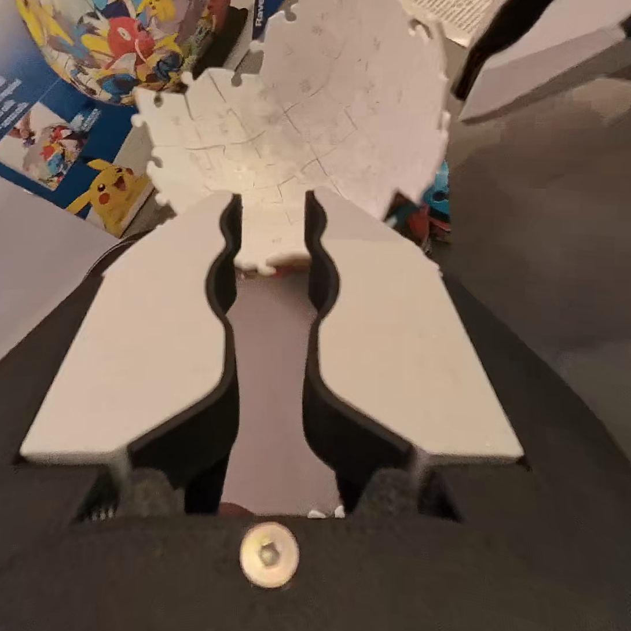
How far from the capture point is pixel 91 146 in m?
0.21

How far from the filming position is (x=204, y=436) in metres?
0.07

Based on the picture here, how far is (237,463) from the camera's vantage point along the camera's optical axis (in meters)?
0.21

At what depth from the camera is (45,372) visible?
72 mm

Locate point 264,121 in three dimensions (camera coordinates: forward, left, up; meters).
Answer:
(0.196, 0.023, 0.088)

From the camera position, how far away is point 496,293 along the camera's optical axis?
19.5cm

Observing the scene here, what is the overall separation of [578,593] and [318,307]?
65mm

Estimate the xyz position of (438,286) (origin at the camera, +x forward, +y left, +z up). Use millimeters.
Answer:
(94, -23, 7)

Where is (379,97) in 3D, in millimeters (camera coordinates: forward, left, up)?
(167, -24, 84)

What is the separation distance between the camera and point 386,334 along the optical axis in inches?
3.28

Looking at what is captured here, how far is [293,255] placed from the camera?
16.5 cm

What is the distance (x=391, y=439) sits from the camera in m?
0.07

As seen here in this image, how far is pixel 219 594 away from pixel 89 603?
0.01m

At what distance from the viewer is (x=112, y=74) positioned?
7.92 inches
